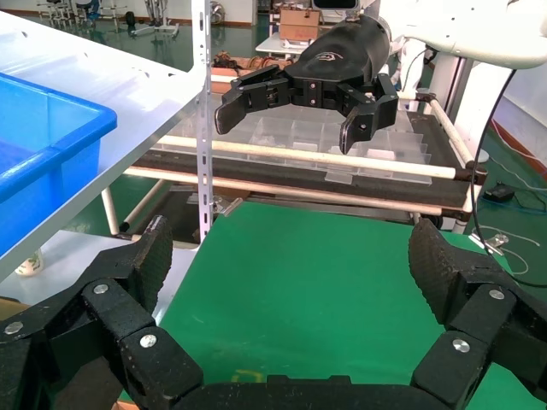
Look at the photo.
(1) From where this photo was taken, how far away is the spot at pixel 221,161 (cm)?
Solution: It's 106.6 centimetres away.
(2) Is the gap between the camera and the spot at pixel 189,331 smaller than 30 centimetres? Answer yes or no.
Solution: no
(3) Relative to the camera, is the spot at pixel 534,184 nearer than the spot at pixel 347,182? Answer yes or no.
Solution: no
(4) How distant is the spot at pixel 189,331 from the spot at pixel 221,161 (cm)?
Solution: Looks like 60.7 centimetres.
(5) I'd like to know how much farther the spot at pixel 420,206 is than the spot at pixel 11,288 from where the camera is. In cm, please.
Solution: By about 23.4 centimetres.
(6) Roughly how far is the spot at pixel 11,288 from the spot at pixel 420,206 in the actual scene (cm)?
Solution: About 94.5 centimetres, straight-line.
